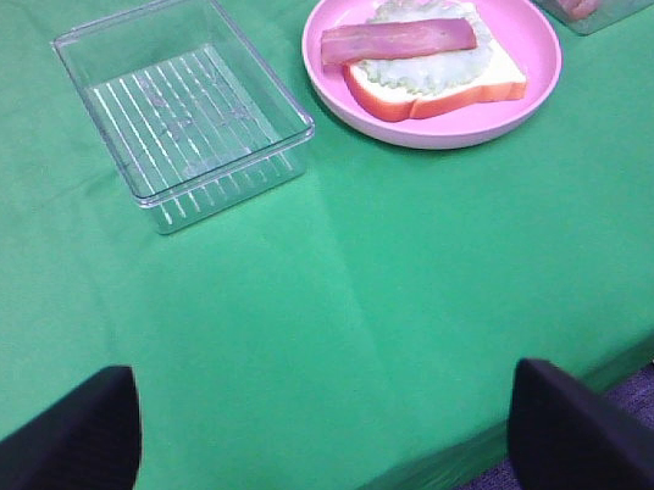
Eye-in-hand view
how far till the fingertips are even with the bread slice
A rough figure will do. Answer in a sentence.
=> The forward offset of the bread slice from the gripper's fingertips along the gripper's pointing direction is 40 centimetres.
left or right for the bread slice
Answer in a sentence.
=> The side of the gripper that the bread slice is on is the right.
